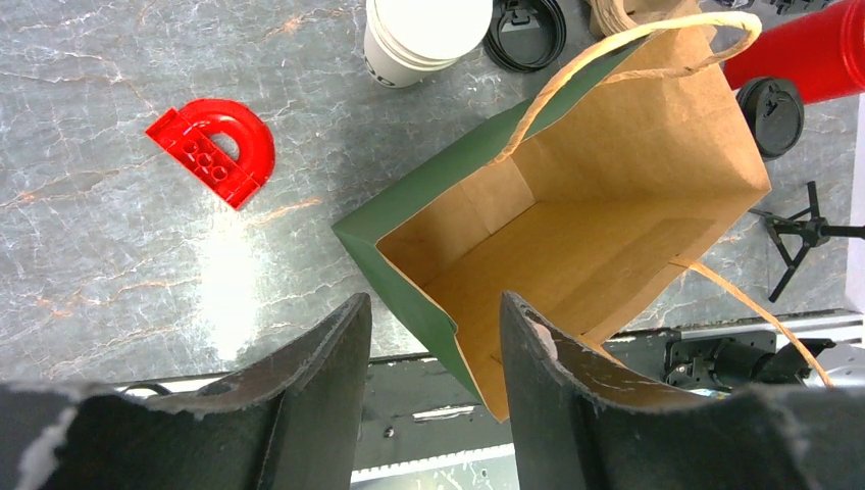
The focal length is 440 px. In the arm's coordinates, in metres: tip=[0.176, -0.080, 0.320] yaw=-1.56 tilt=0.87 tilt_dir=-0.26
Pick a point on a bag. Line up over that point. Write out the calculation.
Bag: at (580, 198)
Spot straight below the gripper: (343, 249)
Error right in the picture ≈ 0.215 m
Error up in the picture ≈ 0.049 m
Picture right, in the arm's axes = (cos(yaw), sin(yaw)) = (cos(-1.56), sin(-1.56)) = (0.011, -1.000)
Picture up, in the arm's axes = (-sin(yaw), cos(yaw)) = (1.000, 0.011)
Move = error right · picture right + error up · picture up = 0.215 · (0.011, -1.000) + 0.049 · (1.000, 0.011) = (0.051, -0.214) m
Target = tip + move = (0.176, -0.080) + (0.051, -0.214) = (0.227, -0.294) m
Distance to move = √(0.051² + (-0.214)²) = 0.220 m
Lined up before the move (within 0.02 m)? 0.220 ≥ 0.02, so no
